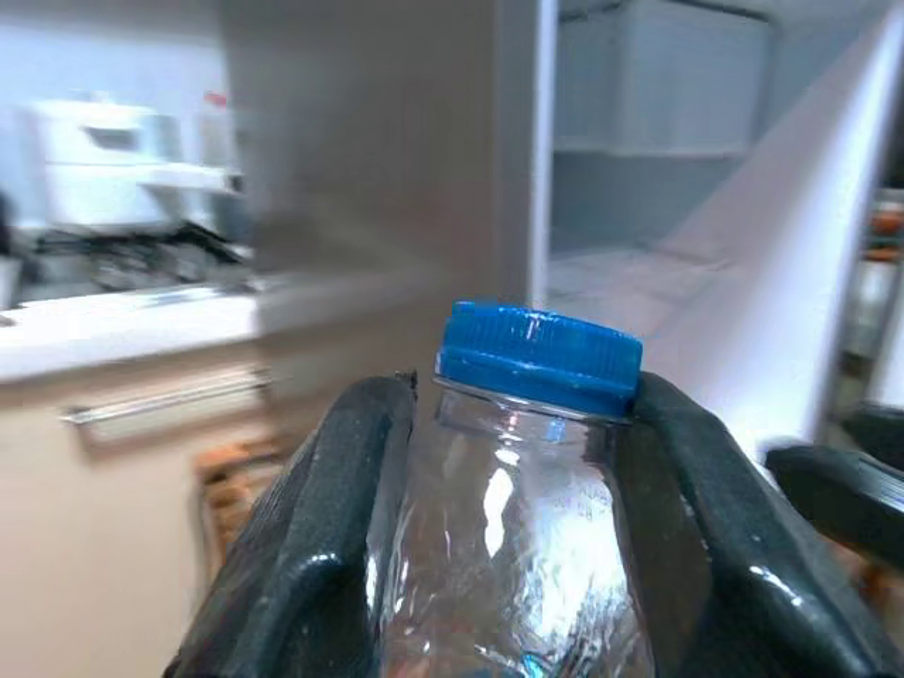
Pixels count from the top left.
(1) Can you estimate how wide the blue cap actually is in cm? Tell me briefly.
Solution: Approximately 1.3cm.
(2) Guess the length of the blue cap. I need it in cm. Tell me briefly.
Solution: Maybe 3.0cm.
